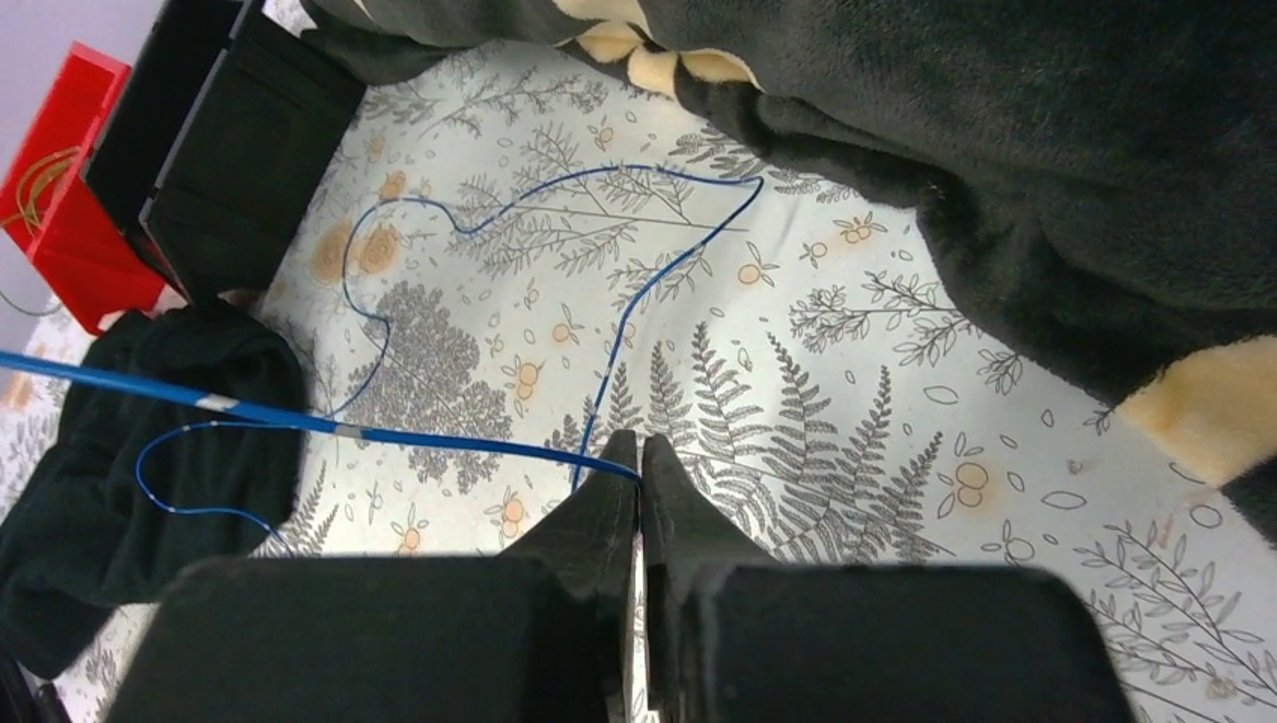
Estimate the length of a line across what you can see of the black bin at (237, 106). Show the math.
Actual size ≈ 13.2 cm
Edges: (121, 98), (312, 193)
Apparent size = √((312 - 121)² + (193 - 98)²) = 213 px
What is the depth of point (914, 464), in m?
0.208
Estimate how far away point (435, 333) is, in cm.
32.9
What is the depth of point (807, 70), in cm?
17.9
